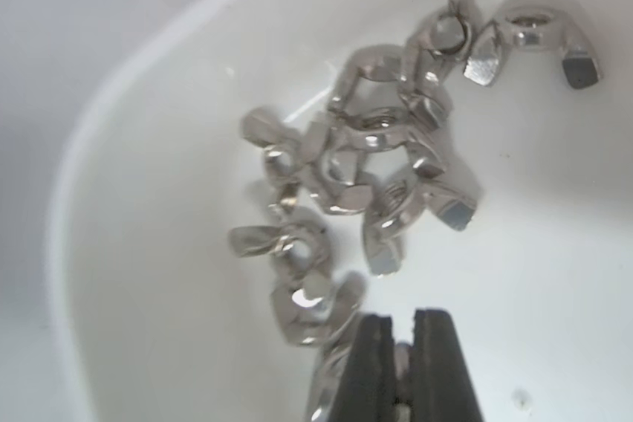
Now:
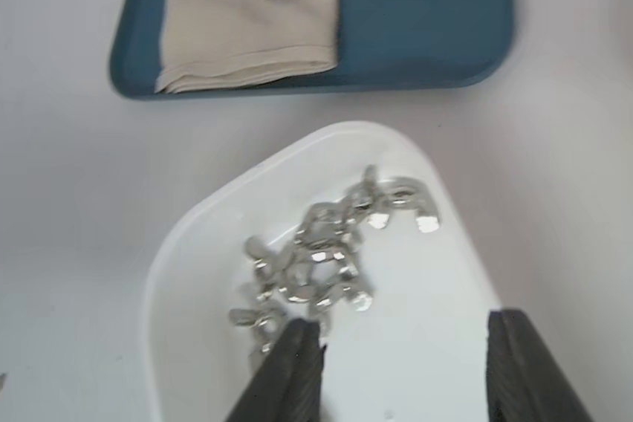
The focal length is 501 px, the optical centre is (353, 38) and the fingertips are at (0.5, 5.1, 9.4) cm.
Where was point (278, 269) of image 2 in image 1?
[305, 160]
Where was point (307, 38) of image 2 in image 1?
out of view
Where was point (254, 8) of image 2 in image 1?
out of view
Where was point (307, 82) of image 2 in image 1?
out of view
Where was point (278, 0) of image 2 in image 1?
out of view
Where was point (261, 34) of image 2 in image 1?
out of view
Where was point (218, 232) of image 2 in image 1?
[186, 105]
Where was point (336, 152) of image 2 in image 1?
out of view
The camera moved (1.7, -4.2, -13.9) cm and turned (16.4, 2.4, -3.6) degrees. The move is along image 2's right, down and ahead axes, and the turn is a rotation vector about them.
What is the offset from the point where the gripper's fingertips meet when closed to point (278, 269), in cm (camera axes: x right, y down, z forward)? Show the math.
Match in image 1: (305, 160)
Lens distortion: small, but non-square pixels can throw off triangulation
Depth by eye ≈ 28.9 cm
Right of the camera ≈ -4.4 cm
Down from the camera ≈ 12.4 cm
From the fingertips = (right, down, depth) - fingertips = (-4.4, 12.4, 28.9) - (0.5, 5.1, 9.4) = (-4.9, 7.3, 19.5) cm
Between the fingers? no
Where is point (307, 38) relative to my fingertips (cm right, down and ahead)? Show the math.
Match in image 1: out of view, so can't triangulate
Depth by eye ≈ 32.5 cm
Right of the camera = (x - centre x) * depth / focal length = (307 - 353) * 32.5 / 501 = -3.0 cm
Down from the camera = (y - centre y) * depth / focal length = (38 - 38) * 32.5 / 501 = 0.0 cm
From the fingertips = (right, down, depth) - fingertips = (-3.0, 0.0, 32.5) - (0.5, 5.1, 9.4) = (-3.5, -5.1, 23.1) cm
Between the fingers? no
